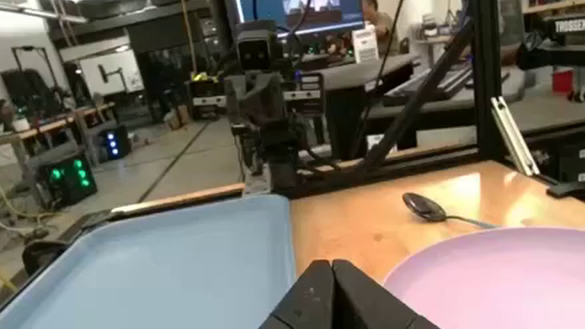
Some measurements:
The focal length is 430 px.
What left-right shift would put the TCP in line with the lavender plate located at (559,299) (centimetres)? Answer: 22.3 cm to the right.
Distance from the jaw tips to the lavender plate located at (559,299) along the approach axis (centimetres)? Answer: 23.0 cm from the fingertips.
